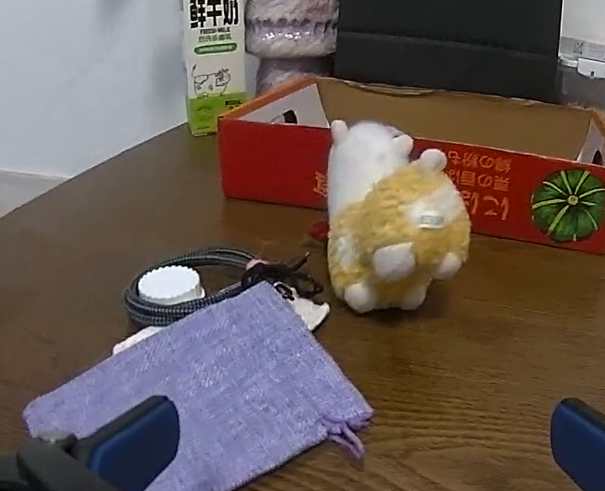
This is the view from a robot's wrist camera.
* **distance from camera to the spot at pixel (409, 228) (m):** 0.261
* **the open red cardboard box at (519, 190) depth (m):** 0.394
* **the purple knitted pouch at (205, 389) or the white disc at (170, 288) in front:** purple knitted pouch
